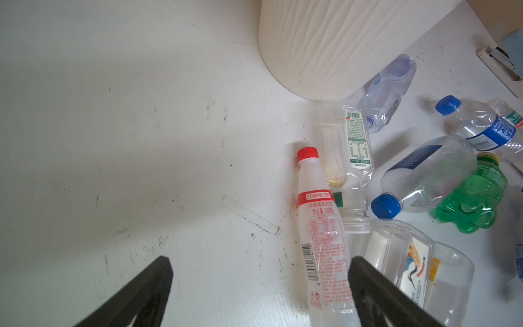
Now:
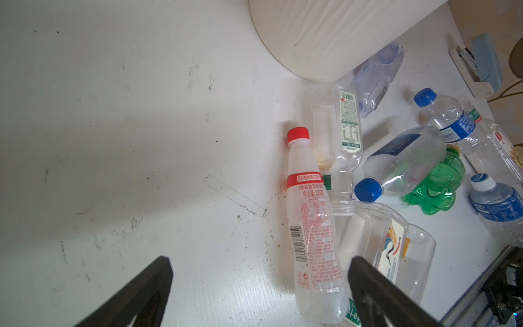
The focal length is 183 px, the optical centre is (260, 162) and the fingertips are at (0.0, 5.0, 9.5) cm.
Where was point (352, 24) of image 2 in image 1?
[349, 49]
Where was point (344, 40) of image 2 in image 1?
[345, 64]
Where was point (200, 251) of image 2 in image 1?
[217, 267]
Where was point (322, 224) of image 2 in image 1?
[332, 242]
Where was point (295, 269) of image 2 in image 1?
[308, 288]
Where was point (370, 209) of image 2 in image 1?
[389, 226]
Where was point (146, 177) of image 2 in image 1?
[171, 200]
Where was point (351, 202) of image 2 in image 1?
[365, 219]
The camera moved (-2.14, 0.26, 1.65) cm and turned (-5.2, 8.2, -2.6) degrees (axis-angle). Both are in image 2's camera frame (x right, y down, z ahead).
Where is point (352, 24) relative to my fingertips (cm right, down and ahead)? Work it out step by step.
Match in image 1: (349, 49)
Lens distortion: small
Without the rotation = (349, 49) rotated by (5.2, -8.2, 2.6) degrees = (328, 36)
Disparity in x = 328 - 352 = -24 px
Pixels from centre = 328 - 260 = 68 px
Depth = (focal length * move right - pixels from centre * move ahead) / disparity = (183 * (-2.14) - 68 * 1.65) / (-24) = (-391.62 - 112.2) / (-24) = -503.82 / (-24) = 21.0 cm
Right of the camera ~ 10.6 cm
Down from the camera ~ -14.9 cm
From the fingertips = (right, down, depth) - fingertips = (10.6, -14.9, 21.0) - (0.0, 5.0, 9.5) = (10.6, -19.9, 11.5) cm
If I closed now, would that point be between the fingertips? no
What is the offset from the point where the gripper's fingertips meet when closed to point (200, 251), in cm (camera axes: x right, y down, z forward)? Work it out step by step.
Match in image 1: (217, 267)
Lens distortion: small
Without the rotation = (217, 267) rotated by (5.2, -8.2, 2.6) degrees = (187, 248)
Disparity in x = 187 - 200 = -13 px
Pixels from centre = 187 - 260 = -73 px
Depth = (focal length * move right - pixels from centre * move ahead) / disparity = (183 * (-2.14) - (-73) * 1.65) / (-13) = (-391.62 - (-120.45)) / (-13) = -271.17 / (-13) = 20.9 cm
Right of the camera ~ -6.8 cm
Down from the camera ~ 9.5 cm
From the fingertips = (right, down, depth) - fingertips = (-6.8, 9.5, 20.9) - (0.0, 5.0, 9.5) = (-6.8, 4.5, 11.4) cm
If I closed now, would that point be between the fingertips? no
